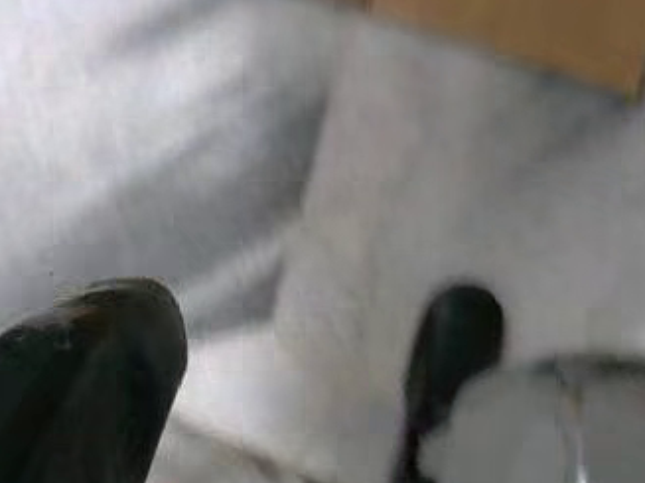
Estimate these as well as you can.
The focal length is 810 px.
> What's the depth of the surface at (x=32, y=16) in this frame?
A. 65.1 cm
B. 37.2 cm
A. 65.1 cm
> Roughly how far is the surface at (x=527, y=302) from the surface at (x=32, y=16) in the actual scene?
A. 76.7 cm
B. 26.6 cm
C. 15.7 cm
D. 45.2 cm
D. 45.2 cm
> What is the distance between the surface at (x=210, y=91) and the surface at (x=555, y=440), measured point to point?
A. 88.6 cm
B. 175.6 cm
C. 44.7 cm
C. 44.7 cm
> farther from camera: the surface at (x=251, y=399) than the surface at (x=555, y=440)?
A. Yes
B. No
A. Yes
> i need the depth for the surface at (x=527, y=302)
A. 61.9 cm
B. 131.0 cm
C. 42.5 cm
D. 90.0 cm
A. 61.9 cm
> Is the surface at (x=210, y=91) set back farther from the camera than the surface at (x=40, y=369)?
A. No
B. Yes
B. Yes
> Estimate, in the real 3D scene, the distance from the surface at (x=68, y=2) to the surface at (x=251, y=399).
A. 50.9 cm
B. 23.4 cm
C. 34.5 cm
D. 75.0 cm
C. 34.5 cm
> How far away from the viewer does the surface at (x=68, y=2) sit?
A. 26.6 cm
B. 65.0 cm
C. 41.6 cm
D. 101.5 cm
B. 65.0 cm
